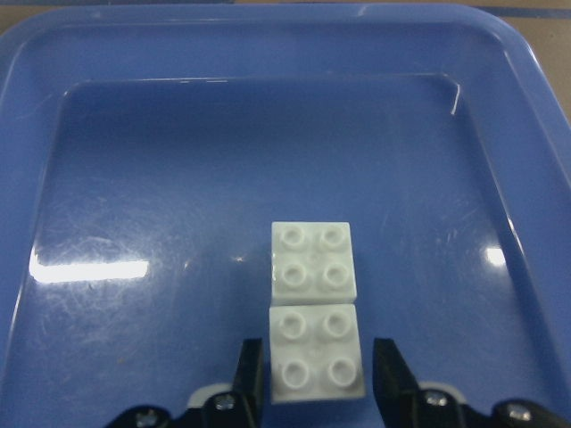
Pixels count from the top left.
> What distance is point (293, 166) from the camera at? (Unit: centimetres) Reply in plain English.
20.5 cm from the camera.
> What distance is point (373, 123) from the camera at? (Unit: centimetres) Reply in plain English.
22.0 cm from the camera.
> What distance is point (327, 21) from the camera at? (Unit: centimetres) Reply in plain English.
21.2 cm from the camera.
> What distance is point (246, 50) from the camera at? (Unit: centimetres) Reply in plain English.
21.9 cm from the camera.
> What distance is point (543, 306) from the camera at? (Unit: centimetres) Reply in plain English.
17.4 cm from the camera.
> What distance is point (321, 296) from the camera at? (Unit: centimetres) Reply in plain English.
15.4 cm from the camera.
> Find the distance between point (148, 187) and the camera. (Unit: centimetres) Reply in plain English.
Point (148, 187) sits about 19.5 cm away.
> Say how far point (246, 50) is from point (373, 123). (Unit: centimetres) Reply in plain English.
About 7.8 cm.
